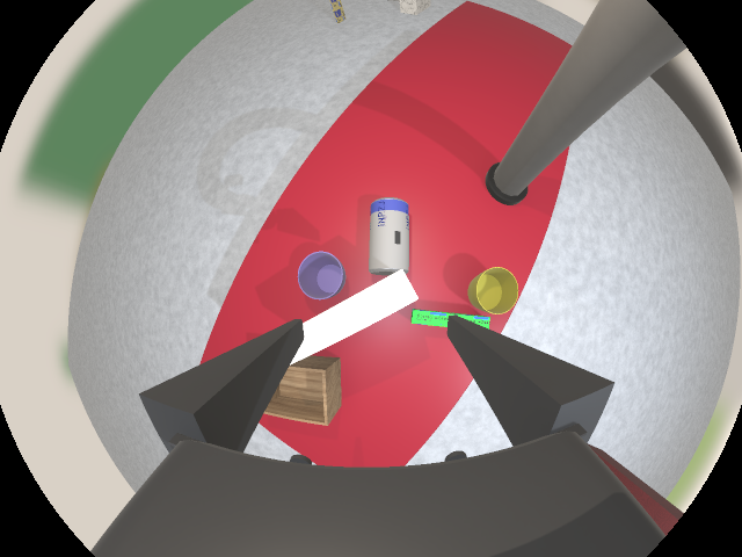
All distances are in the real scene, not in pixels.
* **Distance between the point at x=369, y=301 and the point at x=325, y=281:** 193 mm
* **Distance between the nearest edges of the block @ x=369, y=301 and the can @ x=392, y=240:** 9 mm
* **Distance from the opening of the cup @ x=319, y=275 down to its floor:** 56 mm
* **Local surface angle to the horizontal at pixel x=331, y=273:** 0 deg
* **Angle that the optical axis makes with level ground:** 80 deg
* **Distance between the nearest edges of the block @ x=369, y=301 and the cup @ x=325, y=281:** 29 mm
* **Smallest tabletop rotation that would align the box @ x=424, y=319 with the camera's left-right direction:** 7 deg
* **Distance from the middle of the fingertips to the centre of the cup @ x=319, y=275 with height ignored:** 130 mm
